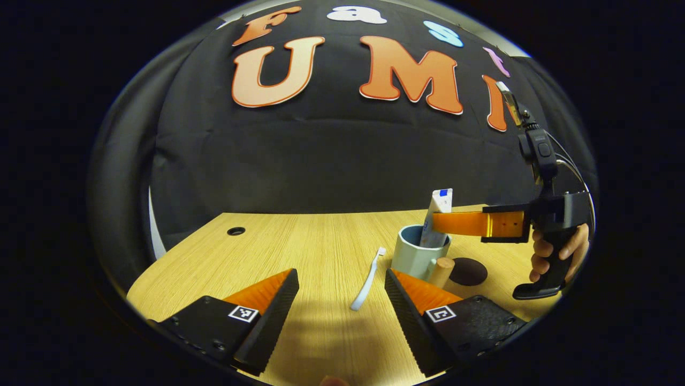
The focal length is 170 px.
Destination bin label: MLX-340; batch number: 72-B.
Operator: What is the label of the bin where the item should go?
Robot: The item should go in the bin labelled MLX-340.
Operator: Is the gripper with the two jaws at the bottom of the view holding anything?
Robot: No, its jaws are open and it isn't holding anything.
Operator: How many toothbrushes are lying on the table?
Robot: One toothbrush.
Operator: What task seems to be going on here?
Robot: Someone seems to be using hand-held grippers to put a toothpaste tube and a toothbrush into a cup.
Operator: how far away is the wooden table seen at (300,241) from the camera in this shot
In millimetres, please.
Robot: 414 mm.
